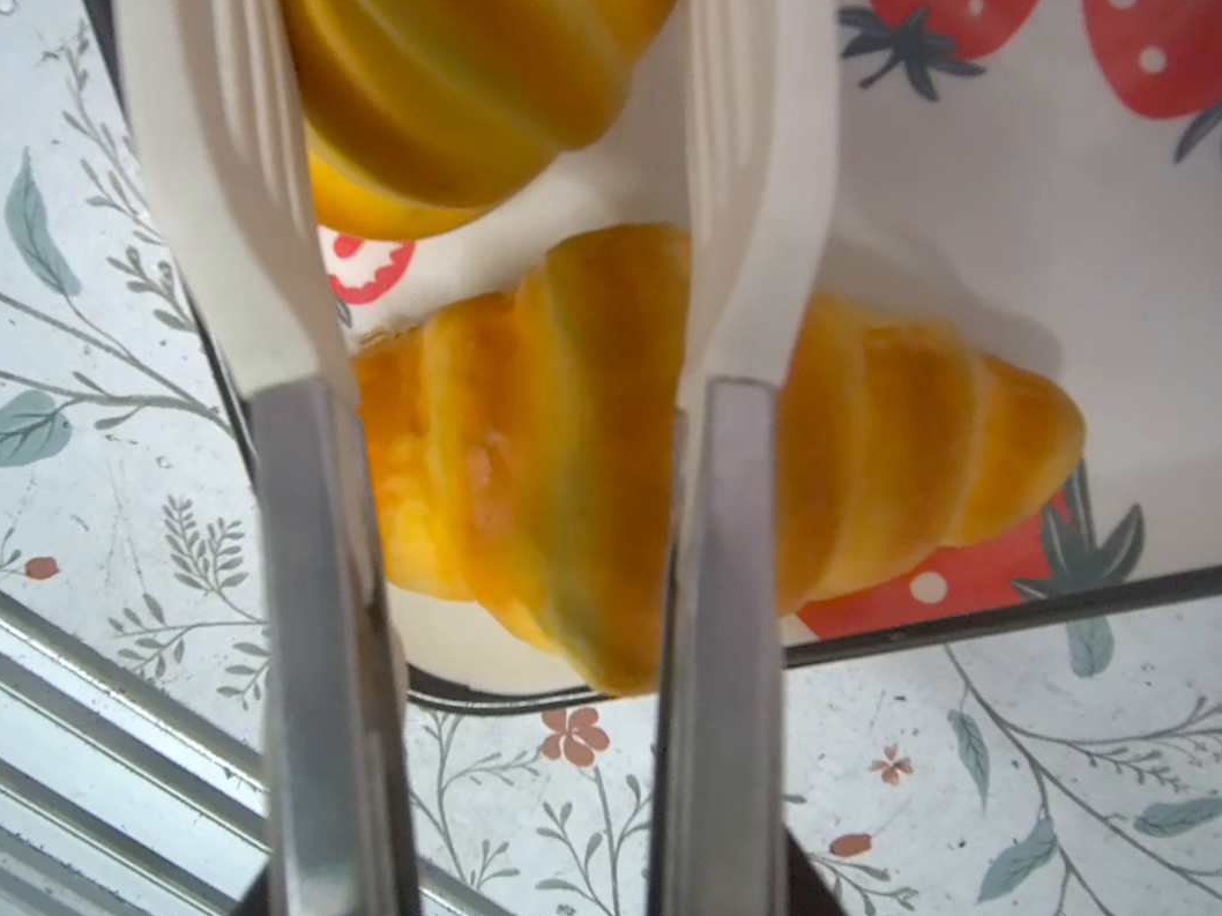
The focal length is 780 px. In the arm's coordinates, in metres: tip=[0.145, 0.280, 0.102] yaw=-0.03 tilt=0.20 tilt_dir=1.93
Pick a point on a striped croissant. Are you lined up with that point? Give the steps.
Striped croissant: at (514, 397)
Spot straight below the gripper: (548, 640)
Offset right in the image ≈ -0.006 m
Offset up in the image ≈ 0.037 m
Image right, in the arm's axes = (cos(yaw), sin(yaw)) = (cos(-0.03), sin(-0.03)) = (1.000, -0.030)
Image up, in the arm's axes = (-sin(yaw), cos(yaw)) = (0.030, 1.000)
Move = offset right * image right + offset up * image up = -0.006 * (1.000, -0.030) + 0.037 * (0.030, 1.000) = (-0.005, 0.037) m
New position = tip + move = (0.145, 0.280) + (-0.005, 0.037) = (0.140, 0.317) m
Length of the move = sqrt((-0.005)^2 + 0.037^2) = 0.037 m
Lined up (within 0.02 m)? 0.037 >= 0.02, so no
